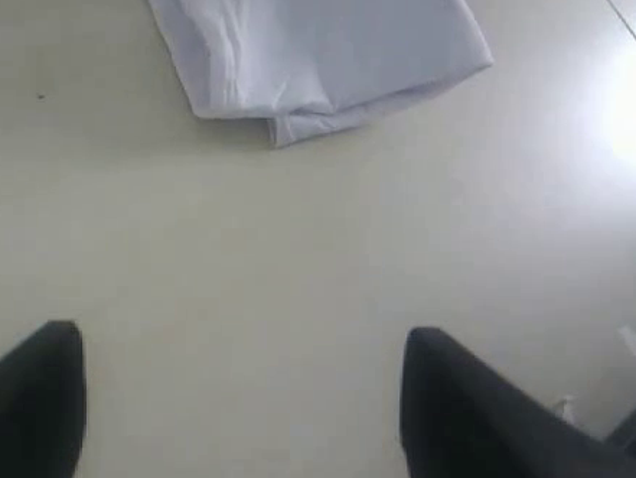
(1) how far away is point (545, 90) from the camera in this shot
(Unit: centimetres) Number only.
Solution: 69.1
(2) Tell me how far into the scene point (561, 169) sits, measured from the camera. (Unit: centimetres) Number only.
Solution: 64.6
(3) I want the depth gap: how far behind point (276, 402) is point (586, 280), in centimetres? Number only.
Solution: 16.9
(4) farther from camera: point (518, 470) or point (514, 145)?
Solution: point (514, 145)
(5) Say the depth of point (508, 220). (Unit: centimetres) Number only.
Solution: 58.7
